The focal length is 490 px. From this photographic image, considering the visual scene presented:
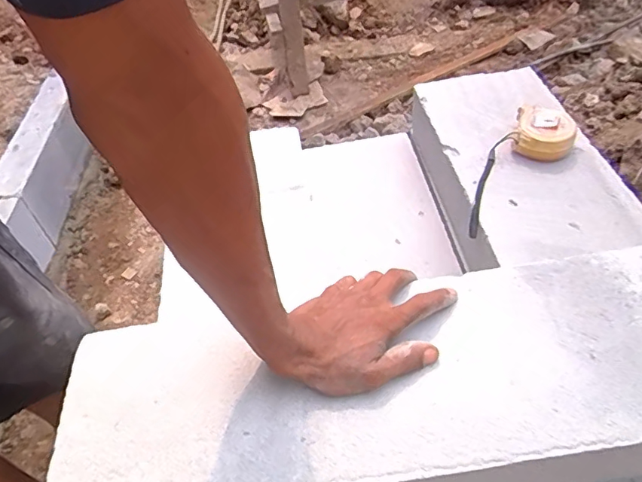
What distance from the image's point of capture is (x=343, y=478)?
352 mm

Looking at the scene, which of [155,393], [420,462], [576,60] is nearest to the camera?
[420,462]

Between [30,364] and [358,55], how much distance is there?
1614 millimetres

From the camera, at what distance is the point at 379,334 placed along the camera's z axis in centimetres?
38.9

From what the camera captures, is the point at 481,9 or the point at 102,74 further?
the point at 481,9

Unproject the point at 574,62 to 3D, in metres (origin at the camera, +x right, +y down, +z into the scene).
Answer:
(0.726, -0.511, 1.414)

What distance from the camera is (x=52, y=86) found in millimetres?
1406

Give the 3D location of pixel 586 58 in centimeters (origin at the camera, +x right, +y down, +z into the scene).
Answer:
(74.3, -51.1, 138.1)

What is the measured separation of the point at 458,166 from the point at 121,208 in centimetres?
107.6

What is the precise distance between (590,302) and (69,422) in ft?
1.45

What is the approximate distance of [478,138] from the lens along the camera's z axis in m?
0.71

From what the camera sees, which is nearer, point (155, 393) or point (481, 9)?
point (155, 393)

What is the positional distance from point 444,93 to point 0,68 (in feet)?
6.47

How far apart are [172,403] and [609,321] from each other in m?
0.36

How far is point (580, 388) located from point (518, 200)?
0.31m

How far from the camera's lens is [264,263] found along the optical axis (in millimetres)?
328

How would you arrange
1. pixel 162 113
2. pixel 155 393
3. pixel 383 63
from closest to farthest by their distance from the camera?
1. pixel 162 113
2. pixel 155 393
3. pixel 383 63

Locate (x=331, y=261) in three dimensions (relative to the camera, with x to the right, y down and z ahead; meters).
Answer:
(0.016, 0.032, 0.774)

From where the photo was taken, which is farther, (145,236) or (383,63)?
(383,63)

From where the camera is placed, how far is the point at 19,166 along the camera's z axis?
1.22 m

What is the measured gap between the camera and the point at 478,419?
1.208 feet

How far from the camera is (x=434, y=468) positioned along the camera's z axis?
1.149 feet

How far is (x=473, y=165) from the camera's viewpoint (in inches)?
26.70
